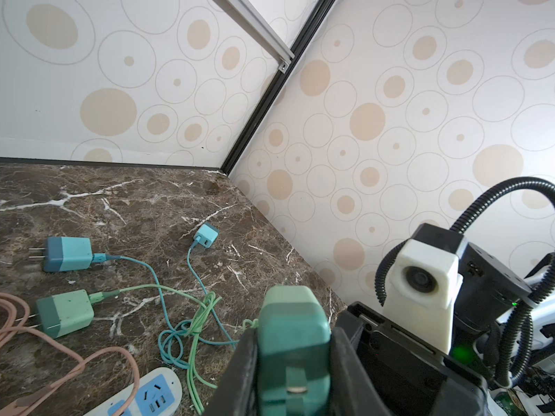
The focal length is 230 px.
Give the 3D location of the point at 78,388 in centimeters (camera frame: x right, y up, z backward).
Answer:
(-21.6, -18.4, -26.8)

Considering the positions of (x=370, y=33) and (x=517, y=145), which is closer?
(x=517, y=145)

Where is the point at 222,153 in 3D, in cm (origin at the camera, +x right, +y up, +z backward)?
(-20.0, 19.0, -87.6)

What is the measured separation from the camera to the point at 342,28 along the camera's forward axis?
70.0cm

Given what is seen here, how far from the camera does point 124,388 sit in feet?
0.947

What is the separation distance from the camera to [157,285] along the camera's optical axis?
0.397 metres

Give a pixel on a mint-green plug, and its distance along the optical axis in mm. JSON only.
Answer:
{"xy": [295, 324], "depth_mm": 86}

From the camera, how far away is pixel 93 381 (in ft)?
0.915

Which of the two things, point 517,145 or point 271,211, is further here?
point 271,211

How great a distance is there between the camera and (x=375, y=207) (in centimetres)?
71.9

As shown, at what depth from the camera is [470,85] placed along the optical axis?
578mm

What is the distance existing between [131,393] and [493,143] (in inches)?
33.71

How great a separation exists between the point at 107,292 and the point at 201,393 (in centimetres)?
18.4

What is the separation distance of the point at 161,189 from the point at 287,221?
1.403 ft

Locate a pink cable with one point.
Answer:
[50, 340]

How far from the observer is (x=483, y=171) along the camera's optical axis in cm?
58.7

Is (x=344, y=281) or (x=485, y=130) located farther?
(x=344, y=281)

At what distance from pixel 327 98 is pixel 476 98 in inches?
15.73

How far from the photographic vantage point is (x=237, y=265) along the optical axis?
553mm
